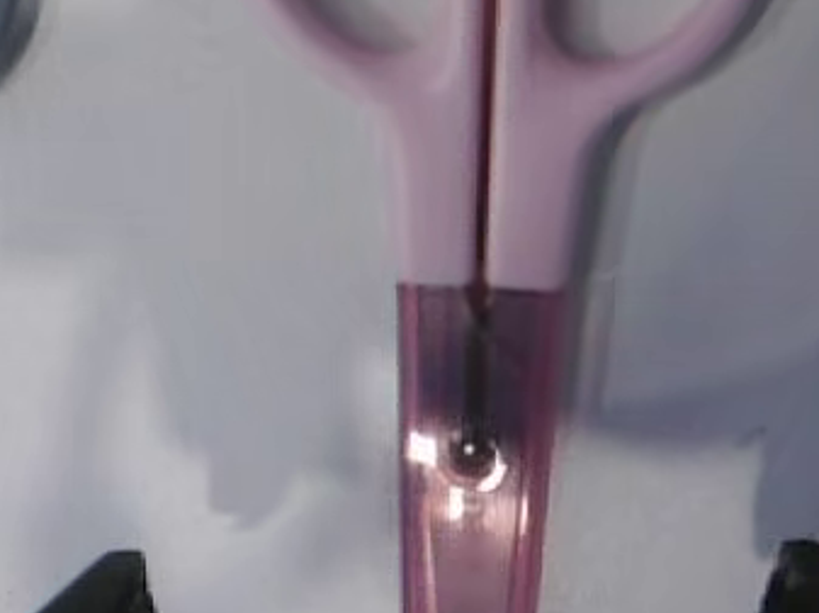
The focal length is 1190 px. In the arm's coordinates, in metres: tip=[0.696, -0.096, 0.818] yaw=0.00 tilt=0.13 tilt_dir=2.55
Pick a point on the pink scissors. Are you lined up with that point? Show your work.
Pink scissors: pixel (482, 317)
Going straight down, the gripper lands at: (461, 502)
Offset right in the image ≈ 0.002 m
Offset up in the image ≈ 0.022 m
Image right, in the arm's axes = (cos(yaw), sin(yaw)) = (cos(0.00), sin(0.00)) = (1.000, 0.000)
Image up, in the arm's axes = (-sin(yaw), cos(yaw)) = (0.000, 1.000)
Move = offset right × image right + offset up × image up = 0.002 × (1.000, 0.000) + 0.022 × (0.000, 1.000) = (0.002, 0.022) m
New position = tip + move = (0.696, -0.096) + (0.002, 0.022) = (0.698, -0.074) m
Distance to move = √(0.002² + 0.022²) = 0.022 m
Lined up (within 0.02 m)? 0.022 ≥ 0.02, so no
